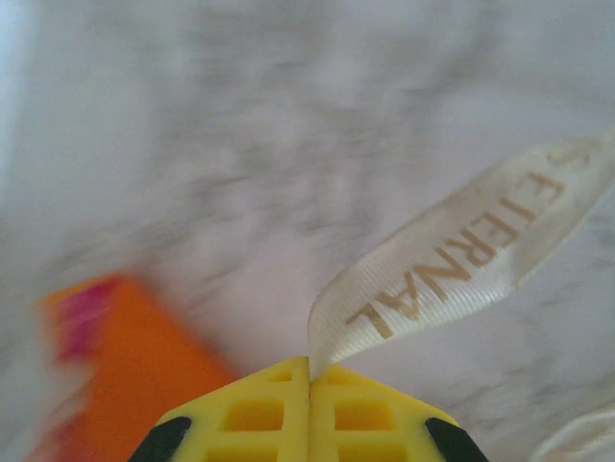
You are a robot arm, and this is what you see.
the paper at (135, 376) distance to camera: 8.8 inches
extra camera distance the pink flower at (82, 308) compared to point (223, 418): 6.6 inches
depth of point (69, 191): 10.6 inches
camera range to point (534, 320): 7.0 inches
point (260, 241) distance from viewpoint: 8.7 inches
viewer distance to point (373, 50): 7.0 inches
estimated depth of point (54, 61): 9.8 inches
